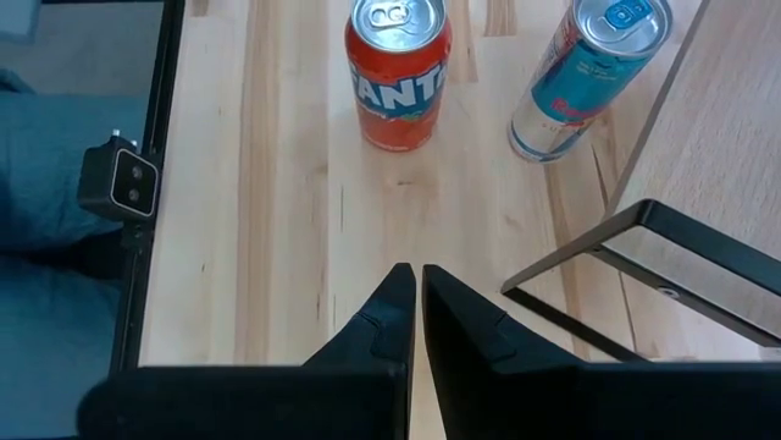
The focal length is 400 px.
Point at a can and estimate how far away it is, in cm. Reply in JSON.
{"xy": [397, 31], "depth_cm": 22.3}
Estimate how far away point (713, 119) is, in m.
0.18
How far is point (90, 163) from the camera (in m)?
0.28
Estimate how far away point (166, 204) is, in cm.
32.6
